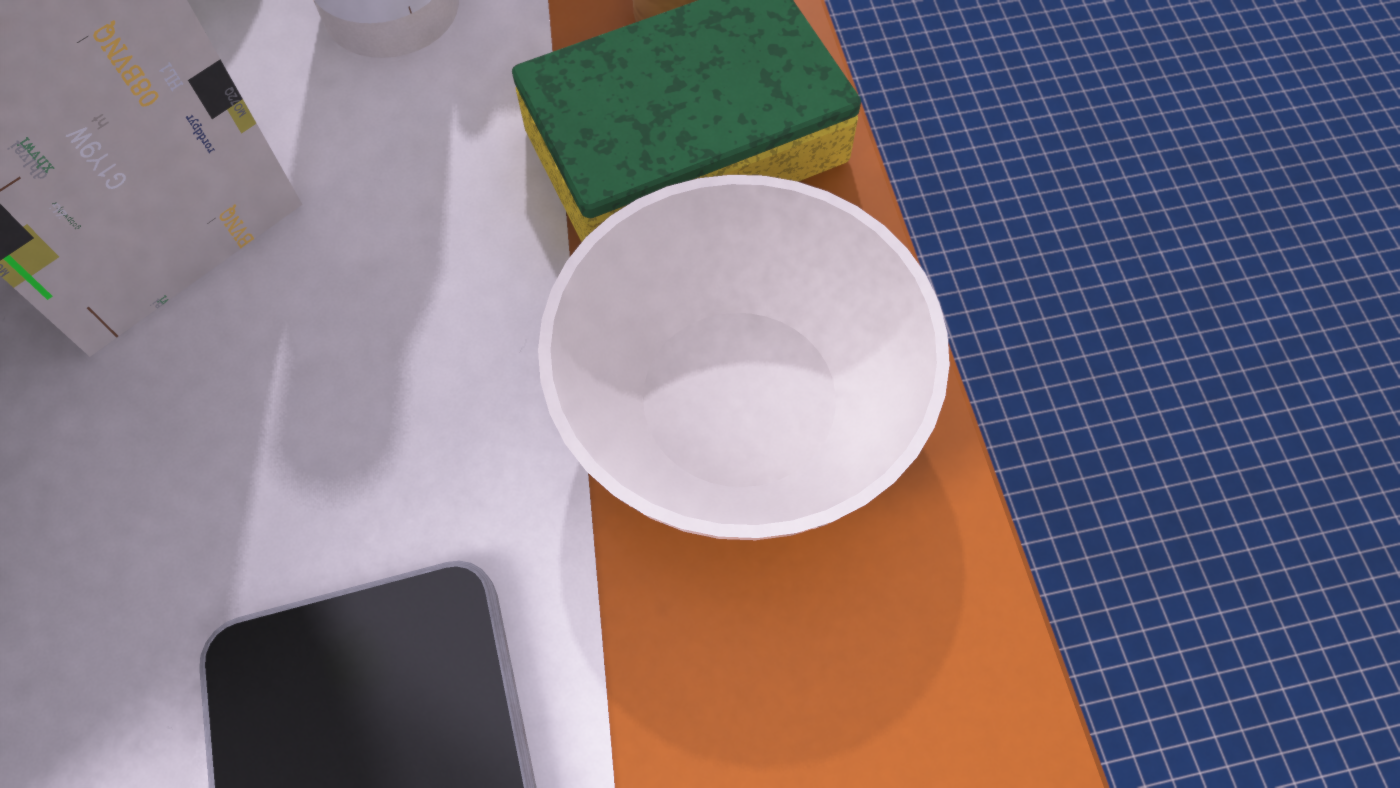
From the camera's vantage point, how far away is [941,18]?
1347 mm

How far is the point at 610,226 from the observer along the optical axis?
0.276m

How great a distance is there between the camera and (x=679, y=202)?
0.283m

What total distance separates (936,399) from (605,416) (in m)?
0.083

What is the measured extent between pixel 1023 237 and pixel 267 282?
1.030m

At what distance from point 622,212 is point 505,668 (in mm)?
117

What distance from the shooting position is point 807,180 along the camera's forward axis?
1.066ft

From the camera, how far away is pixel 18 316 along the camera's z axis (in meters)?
0.305

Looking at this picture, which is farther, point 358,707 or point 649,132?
point 649,132

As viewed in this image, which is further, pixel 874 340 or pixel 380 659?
pixel 874 340

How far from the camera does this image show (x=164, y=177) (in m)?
0.276

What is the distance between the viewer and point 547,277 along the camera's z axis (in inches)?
12.20

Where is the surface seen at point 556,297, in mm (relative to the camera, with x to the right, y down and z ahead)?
(-35, -24, 267)

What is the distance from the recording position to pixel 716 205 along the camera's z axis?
0.939 feet

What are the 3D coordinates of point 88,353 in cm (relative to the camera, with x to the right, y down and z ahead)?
(-16.8, -1.1, 29.7)

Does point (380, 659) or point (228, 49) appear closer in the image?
point (380, 659)

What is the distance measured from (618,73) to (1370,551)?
1032 mm

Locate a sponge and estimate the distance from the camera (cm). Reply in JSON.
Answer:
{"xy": [686, 104], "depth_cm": 30.2}
